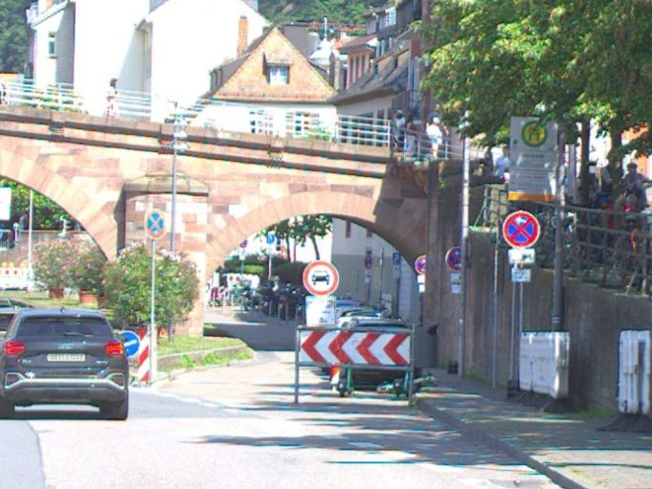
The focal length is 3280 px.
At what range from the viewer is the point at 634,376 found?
43.5m

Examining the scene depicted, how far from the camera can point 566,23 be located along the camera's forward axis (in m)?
45.2

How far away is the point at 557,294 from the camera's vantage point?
5686cm

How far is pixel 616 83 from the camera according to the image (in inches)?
1801
